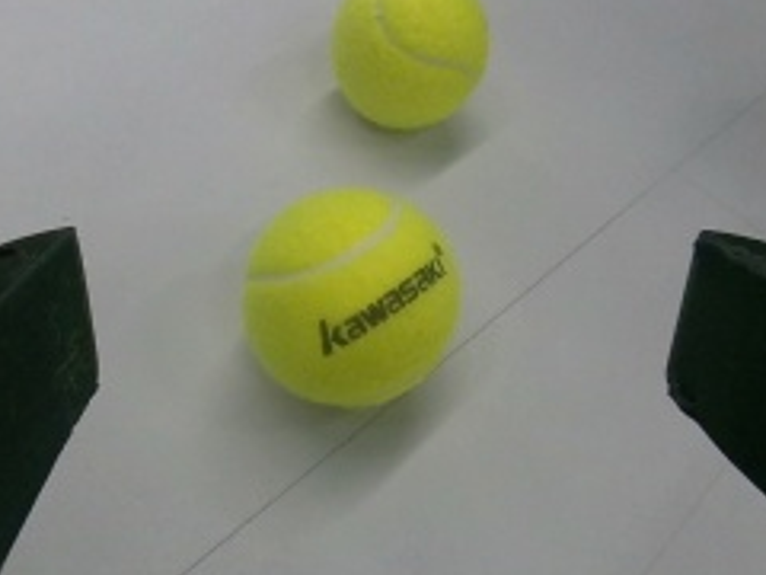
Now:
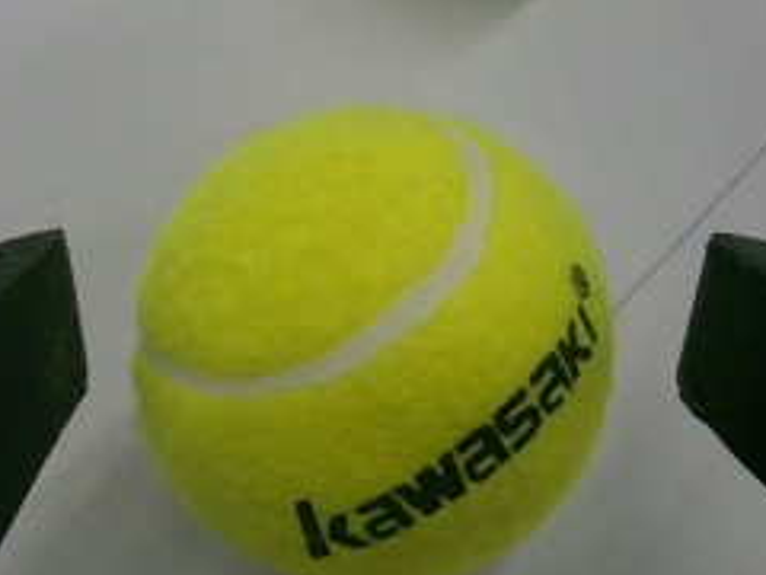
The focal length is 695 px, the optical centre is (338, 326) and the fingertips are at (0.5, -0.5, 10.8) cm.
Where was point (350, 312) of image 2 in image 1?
[343, 244]
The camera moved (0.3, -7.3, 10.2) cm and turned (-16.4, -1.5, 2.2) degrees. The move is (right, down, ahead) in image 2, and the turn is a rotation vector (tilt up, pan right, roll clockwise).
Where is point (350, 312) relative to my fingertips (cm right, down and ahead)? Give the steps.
In image 1: (343, 244)
Lens distortion: small
Without the rotation = (343, 244) rotated by (16.4, 1.5, -2.2) degrees = (355, 29)
Parallax in y = 29 − 312 = -283 px
Pixels from centre = 29 − 326 = -297 px
Depth = (focal length × move down − pixels from centre × move ahead) / parallax = (695 × (-7.3) − (-297) × 10.2) / (-283) = (-5073.5 − (-3029.4)) / (-283) = -2044.1 / (-283) = 7.2 cm
Right of the camera = (x − centre x) × depth / focal length = (350 − 338) × 7.2 / 695 = 0.1 cm
Down from the camera = (y − centre y) × depth / focal length = (312 − 326) × 7.2 / 695 = -0.1 cm
Offset = (right, down, depth) − fingertips = (0.1, -0.1, 7.2) − (0.5, -0.5, 10.8) = (-0.4, 0.4, -3.6) cm
Would closing now pinch that exact spot? maybe
